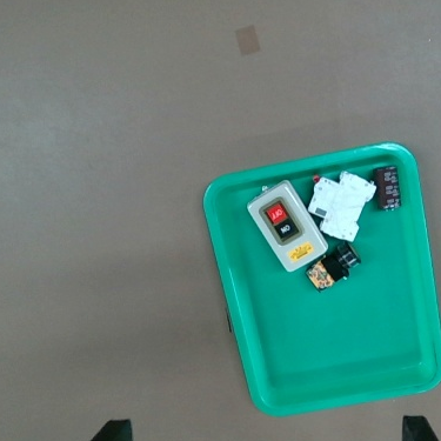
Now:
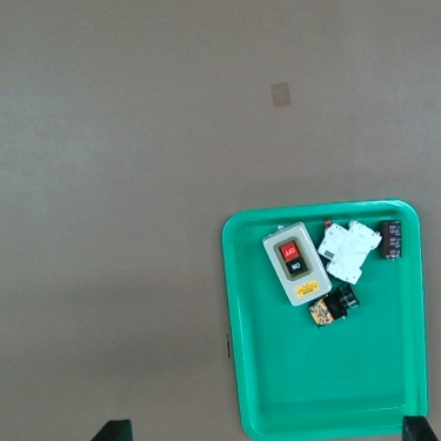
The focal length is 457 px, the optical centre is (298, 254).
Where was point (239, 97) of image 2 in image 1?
[202, 48]
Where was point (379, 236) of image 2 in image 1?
[373, 186]
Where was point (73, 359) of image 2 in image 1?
[72, 350]
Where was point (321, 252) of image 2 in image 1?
[312, 210]
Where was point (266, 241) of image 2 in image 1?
[250, 206]
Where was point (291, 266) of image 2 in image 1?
[280, 229]
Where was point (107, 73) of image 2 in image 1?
[56, 41]
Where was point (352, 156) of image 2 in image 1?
[335, 100]
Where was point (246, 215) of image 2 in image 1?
[227, 180]
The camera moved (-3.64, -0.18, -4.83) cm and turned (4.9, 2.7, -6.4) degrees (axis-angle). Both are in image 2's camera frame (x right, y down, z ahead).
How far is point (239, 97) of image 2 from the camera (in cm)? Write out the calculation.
Match in image 1: (202, 48)
Lens distortion: small
Corrected for the turn = (202, 48) rotated by (-4.9, -2.7, 6.4) degrees = (204, 81)
Parallax in x = 204 - 239 = -35 px
Pixels from centre = 204 - 298 = -94 px
Depth = (focal length · move right - pixels from centre · move ahead) / parallax = (457 · (-3.64) - (-94) · (-4.83)) / (-35) = (-1663.48 - 454.02) / (-35) = -2117.5 / (-35) = 60.5 cm
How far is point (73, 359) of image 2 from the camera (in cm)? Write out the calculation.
Match in image 1: (72, 350)
Lens distortion: small
Corrected for the turn = (72, 350) rotated by (-4.9, -2.7, 6.4) degrees = (28, 366)
Parallax in x = 28 - 73 = -45 px
Pixels from centre = 28 - 298 = -270 px
Depth = (focal length · move right - pixels from centre · move ahead) / parallax = (457 · (-3.64) - (-270) · (-4.83)) / (-45) = (-1663.48 - 1304.1) / (-45) = -2967.58 / (-45) = 65.9 cm
